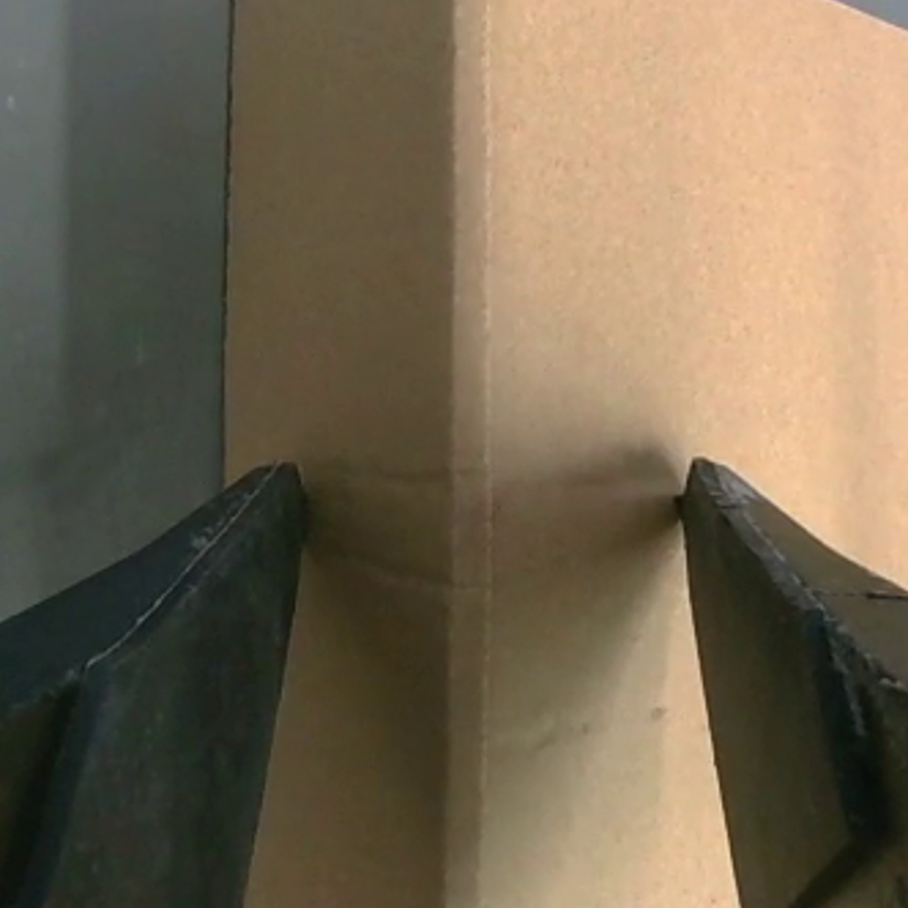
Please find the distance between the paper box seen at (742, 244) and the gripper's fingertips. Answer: 5.2 cm
